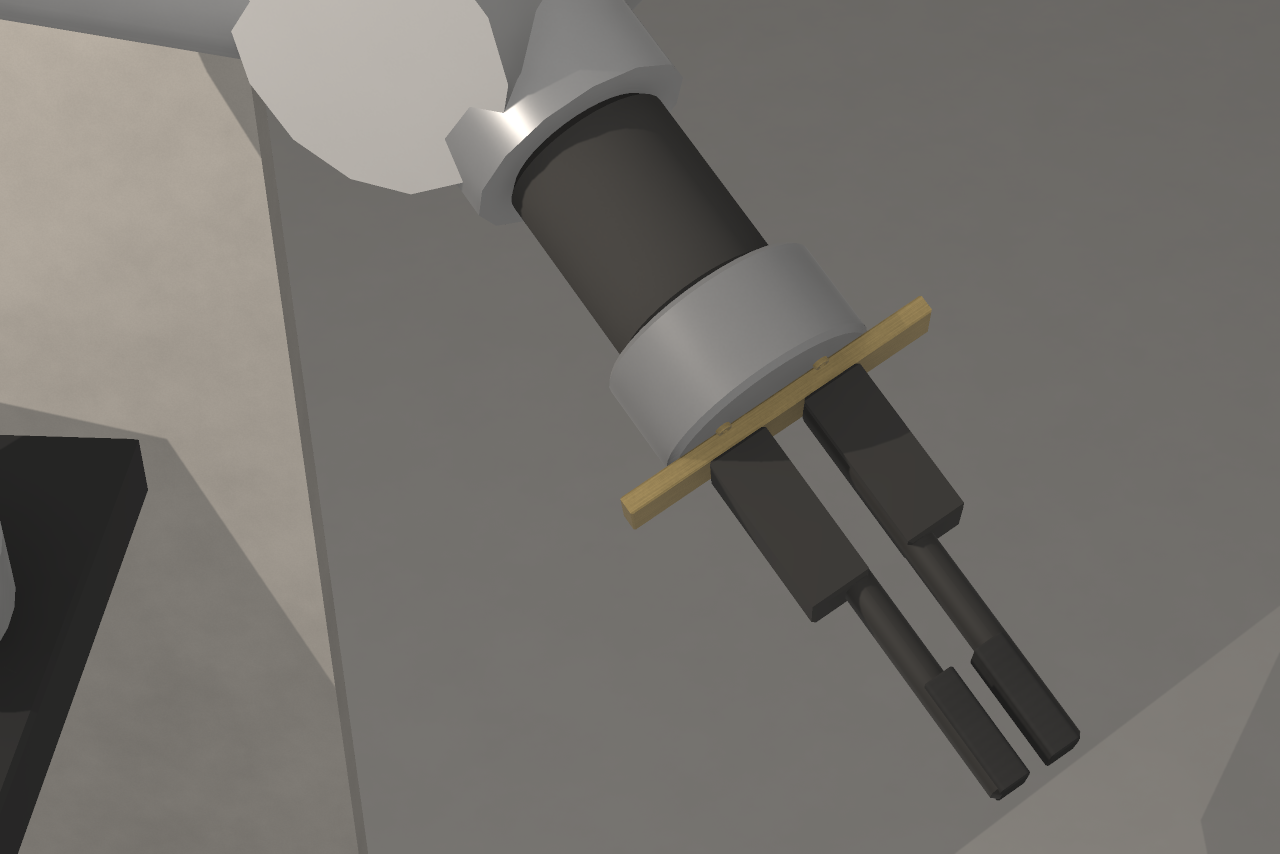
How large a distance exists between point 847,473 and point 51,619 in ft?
1.181

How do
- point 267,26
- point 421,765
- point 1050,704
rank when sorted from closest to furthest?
point 1050,704 → point 267,26 → point 421,765

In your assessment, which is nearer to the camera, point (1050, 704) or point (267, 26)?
point (1050, 704)

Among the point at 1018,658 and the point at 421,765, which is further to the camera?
the point at 421,765

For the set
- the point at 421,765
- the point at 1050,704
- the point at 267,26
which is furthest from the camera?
the point at 421,765

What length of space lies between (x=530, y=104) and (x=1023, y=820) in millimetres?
1373

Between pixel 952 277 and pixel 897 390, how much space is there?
186 millimetres

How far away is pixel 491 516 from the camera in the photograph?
7.752 ft

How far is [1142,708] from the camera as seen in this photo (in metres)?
2.154

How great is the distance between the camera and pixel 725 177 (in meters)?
2.766

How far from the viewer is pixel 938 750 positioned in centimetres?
212.5

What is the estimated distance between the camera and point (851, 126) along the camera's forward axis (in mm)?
2833

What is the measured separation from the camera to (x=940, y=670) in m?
0.767

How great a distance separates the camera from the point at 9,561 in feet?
3.339

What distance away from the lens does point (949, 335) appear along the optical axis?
8.351ft

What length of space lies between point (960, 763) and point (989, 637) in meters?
1.369

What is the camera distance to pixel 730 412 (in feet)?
2.545

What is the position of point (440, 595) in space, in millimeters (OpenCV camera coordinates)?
(-166, 140, 2285)

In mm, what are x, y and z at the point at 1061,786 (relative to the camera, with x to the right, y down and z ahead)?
(321, 274, 2091)

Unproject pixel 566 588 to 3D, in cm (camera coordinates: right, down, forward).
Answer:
(-6.1, 13.5, 228.7)

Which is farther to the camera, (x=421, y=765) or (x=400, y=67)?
(x=421, y=765)

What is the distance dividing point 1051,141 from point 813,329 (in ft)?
6.821
